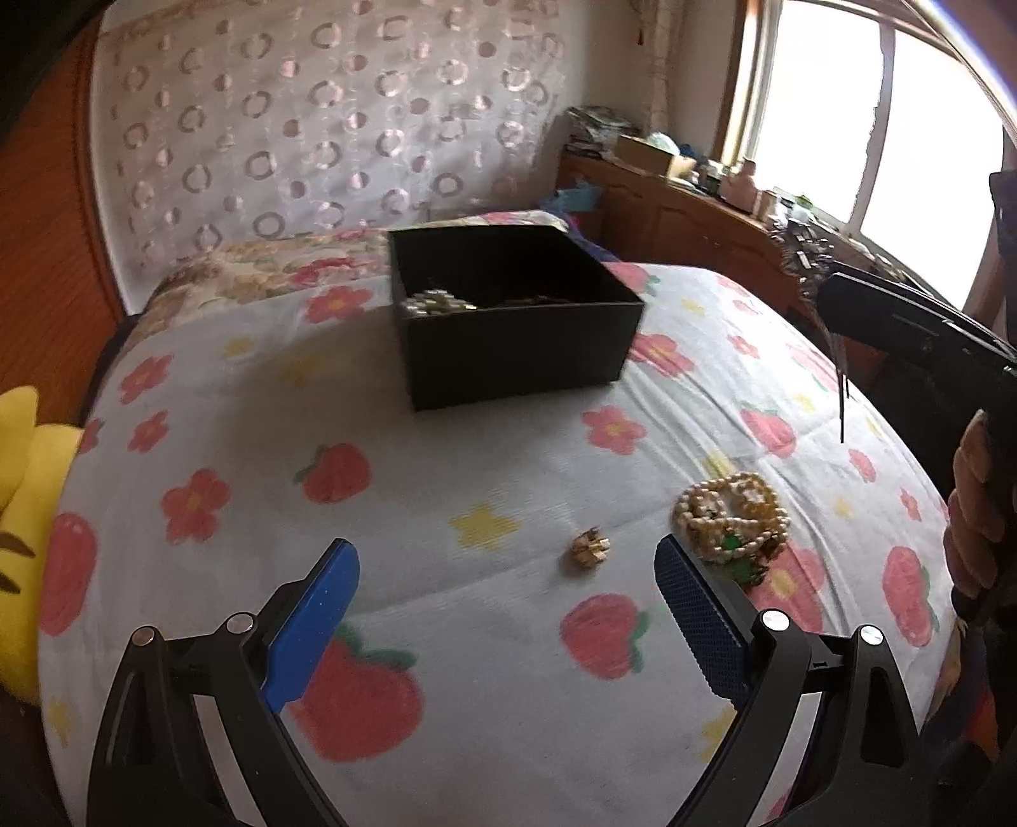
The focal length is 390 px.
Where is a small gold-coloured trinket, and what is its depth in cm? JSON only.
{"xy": [588, 548], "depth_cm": 14.9}
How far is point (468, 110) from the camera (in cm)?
142.2
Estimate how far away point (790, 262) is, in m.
0.096
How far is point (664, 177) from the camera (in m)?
1.338
